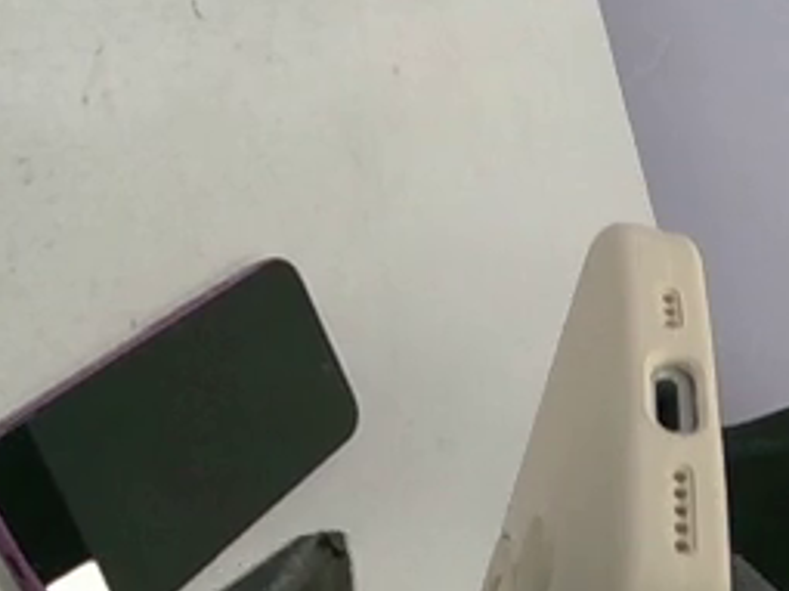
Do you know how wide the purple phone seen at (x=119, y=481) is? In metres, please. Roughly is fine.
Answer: approx. 0.07m
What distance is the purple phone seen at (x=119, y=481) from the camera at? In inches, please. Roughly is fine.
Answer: approx. 14in
